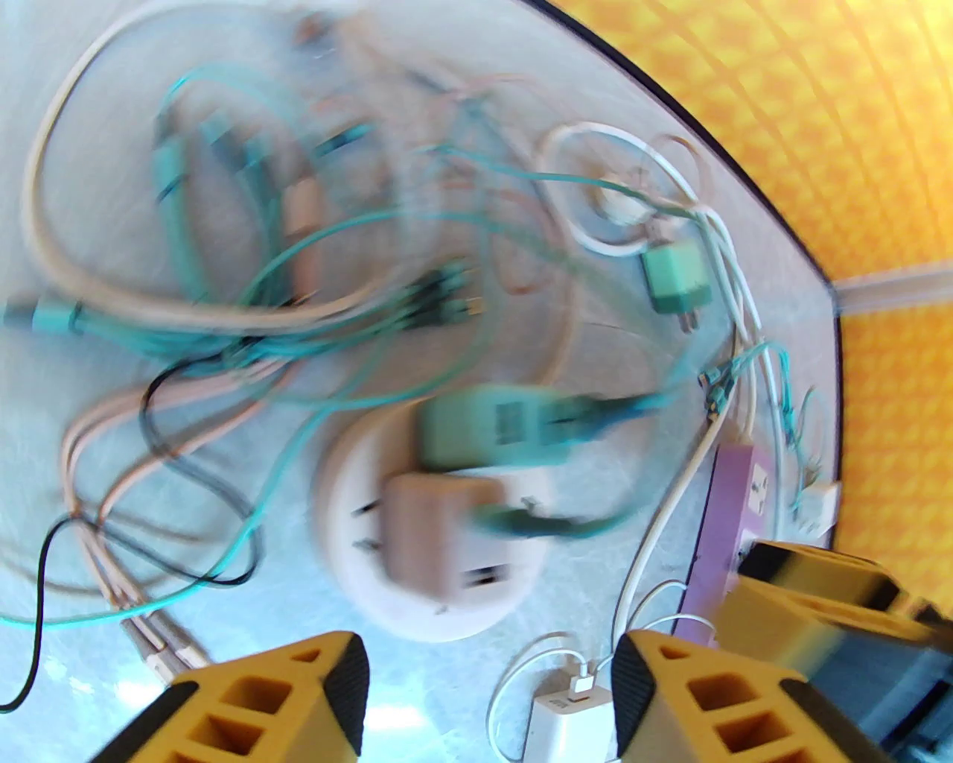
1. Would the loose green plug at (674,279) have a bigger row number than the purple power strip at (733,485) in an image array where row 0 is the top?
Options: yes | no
no
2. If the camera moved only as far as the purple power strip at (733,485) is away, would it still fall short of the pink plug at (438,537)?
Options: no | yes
no
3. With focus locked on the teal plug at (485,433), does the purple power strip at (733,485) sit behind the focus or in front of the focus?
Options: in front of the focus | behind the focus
behind the focus
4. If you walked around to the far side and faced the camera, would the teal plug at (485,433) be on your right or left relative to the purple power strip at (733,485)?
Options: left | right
right
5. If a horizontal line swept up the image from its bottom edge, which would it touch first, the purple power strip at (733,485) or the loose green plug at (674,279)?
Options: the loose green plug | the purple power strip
the purple power strip
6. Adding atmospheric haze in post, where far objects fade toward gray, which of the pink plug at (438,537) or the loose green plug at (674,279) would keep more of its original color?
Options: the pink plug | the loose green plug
the pink plug
